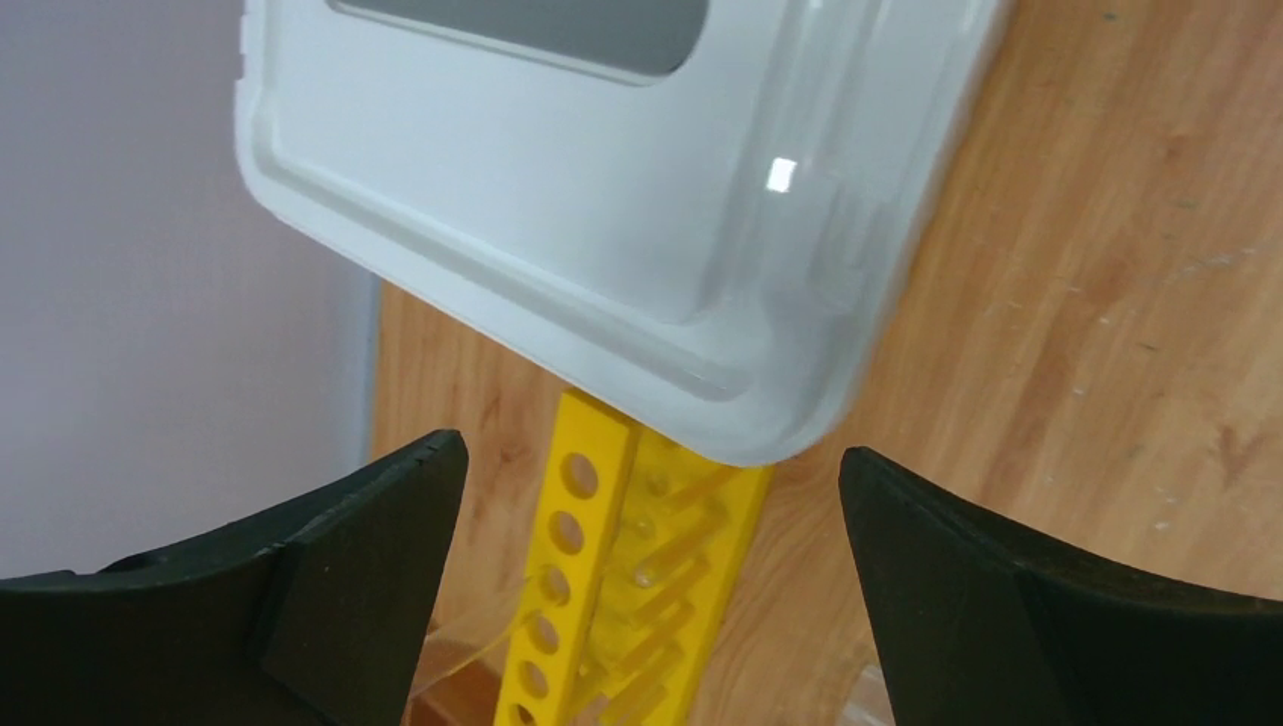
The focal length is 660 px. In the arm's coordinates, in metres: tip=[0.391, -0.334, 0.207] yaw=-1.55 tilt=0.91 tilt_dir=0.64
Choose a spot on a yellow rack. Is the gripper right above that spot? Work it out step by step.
Yellow rack: at (583, 575)
Spot straight below the gripper: (722, 423)
Gap right in the picture ≈ -0.107 m
Gap up in the picture ≈ -0.103 m
Picture right, in the arm's axes = (cos(yaw), sin(yaw)) = (cos(-1.55), sin(-1.55)) = (0.021, -1.000)
Picture up, in the arm's axes = (-sin(yaw), cos(yaw)) = (1.000, 0.021)
Move = gap right × picture right + gap up × picture up = -0.107 × (0.021, -1.000) + (-0.103) × (1.000, 0.021) = (-0.105, 0.105) m
New position = tip + move = (0.391, -0.334) + (-0.105, 0.105) = (0.286, -0.229) m
Length of the move = √((-0.105)² + 0.105²) = 0.148 m
Lined up (within 0.02 m)? 0.148 ≥ 0.02, so no
